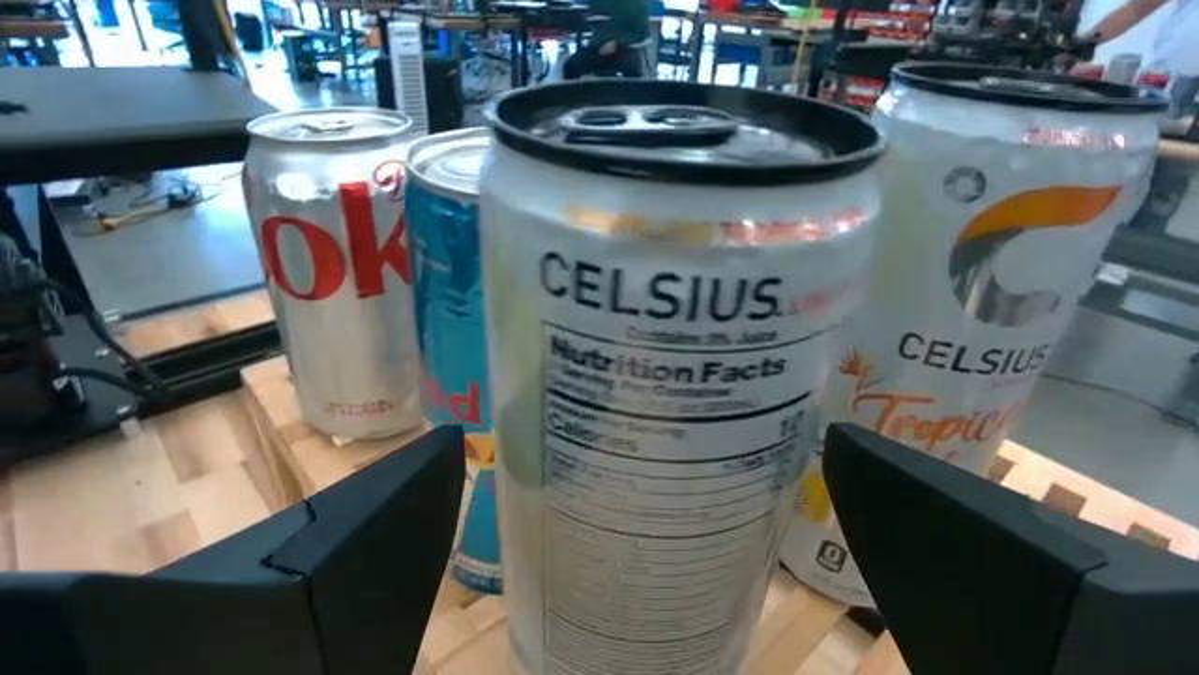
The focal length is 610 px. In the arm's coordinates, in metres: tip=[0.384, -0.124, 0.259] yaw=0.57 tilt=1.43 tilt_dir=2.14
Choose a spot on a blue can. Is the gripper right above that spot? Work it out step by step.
Blue can: at (446, 152)
Where the gripper would land: (653, 443)
Offset right in the image ≈ -0.048 m
Offset up in the image ≈ 0.063 m
Image right, in the arm's axes = (cos(yaw), sin(yaw)) = (cos(0.57), sin(0.57)) = (0.842, 0.540)
Image up, in the arm's axes = (-sin(yaw), cos(yaw)) = (-0.540, 0.842)
Move = offset right × image right + offset up × image up = -0.048 × (0.842, 0.540) + 0.063 × (-0.540, 0.842) = (-0.074, 0.027) m
Goal = tip + move = (0.384, -0.124) + (-0.074, 0.027) = (0.310, -0.097) m
Length of the move = √((-0.074)² + 0.027²) = 0.079 m
Lined up (within 0.02 m)? 0.079 ≥ 0.02, so no
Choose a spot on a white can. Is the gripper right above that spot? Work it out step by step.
White can: at (680, 195)
Where the gripper would land: (653, 443)
Offset right in the image ≈ -0.002 m
Offset up in the image ≈ -0.019 m (as if seen from straight overhead; perspective puts the point's pixel above the landing spot)
Image right, in the arm's axes = (cos(yaw), sin(yaw)) = (cos(0.57), sin(0.57)) = (0.842, 0.540)
Image up, in the arm's axes = (-sin(yaw), cos(yaw)) = (-0.540, 0.842)
Move = offset right × image right + offset up × image up = -0.002 × (0.842, 0.540) + (-0.019) × (-0.540, 0.842) = (0.009, -0.017) m
Goal = tip + move = (0.384, -0.124) + (0.009, -0.017) = (0.393, -0.141) m
Length of the move = √(0.009² + (-0.017)²) = 0.019 m
Lined up (within 0.02 m)? 0.019 < 0.02, so yes
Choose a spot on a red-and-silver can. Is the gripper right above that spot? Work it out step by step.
Red-and-silver can: at (323, 175)
Where the gripper would land: (653, 443)
Offset right in the image ≈ -0.101 m
Offset up in the image ≈ 0.110 m
Image right, in the arm's axes = (cos(yaw), sin(yaw)) = (cos(0.57), sin(0.57)) = (0.842, 0.540)
Image up, in the arm's axes = (-sin(yaw), cos(yaw)) = (-0.540, 0.842)
Move = offset right × image right + offset up × image up = -0.101 × (0.842, 0.540) + 0.110 × (-0.540, 0.842) = (-0.144, 0.038) m
Goal = tip + move = (0.384, -0.124) + (-0.144, 0.038) = (0.240, -0.086) m
Length of the move = √((-0.144)² + 0.038²) = 0.149 m
Lined up (within 0.02 m)? 0.149 ≥ 0.02, so no
